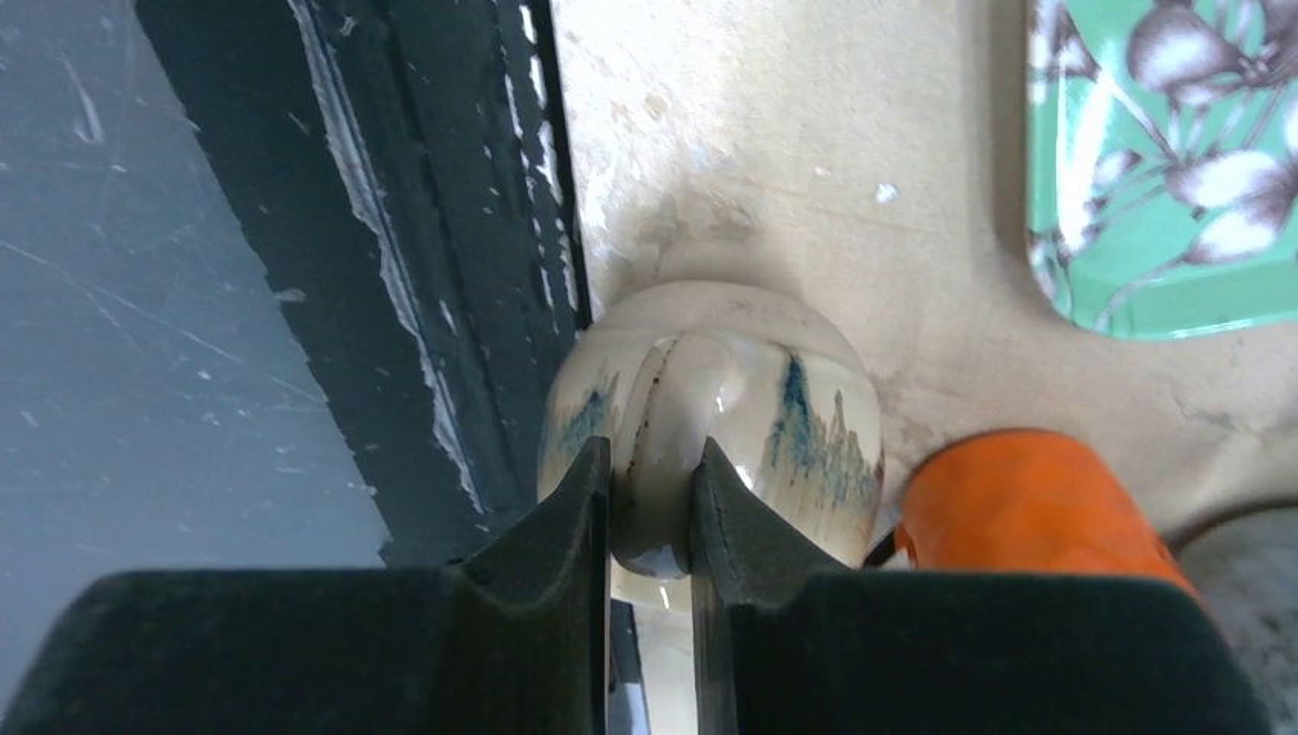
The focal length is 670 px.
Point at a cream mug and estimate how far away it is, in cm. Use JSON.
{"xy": [714, 360], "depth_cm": 13.8}
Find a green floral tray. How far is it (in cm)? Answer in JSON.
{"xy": [1161, 75], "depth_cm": 17.3}
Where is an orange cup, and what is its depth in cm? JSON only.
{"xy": [1015, 506], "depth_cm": 23.3}
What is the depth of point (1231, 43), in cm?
16.7
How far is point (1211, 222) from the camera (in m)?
0.197
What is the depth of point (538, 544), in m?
0.085
